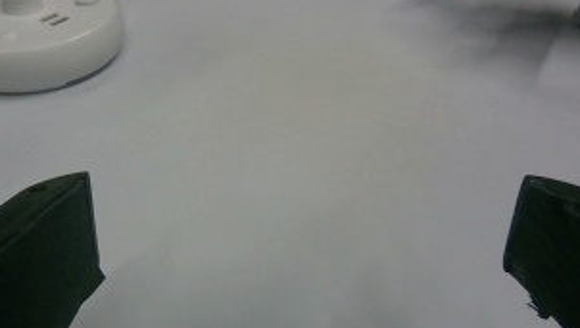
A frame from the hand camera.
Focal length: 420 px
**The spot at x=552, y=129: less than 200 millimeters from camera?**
No.

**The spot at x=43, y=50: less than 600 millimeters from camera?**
Yes.

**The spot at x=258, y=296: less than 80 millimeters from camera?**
No.

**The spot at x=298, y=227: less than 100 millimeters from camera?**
No.

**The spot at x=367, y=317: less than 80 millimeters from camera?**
No.

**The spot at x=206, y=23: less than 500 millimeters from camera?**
Yes.

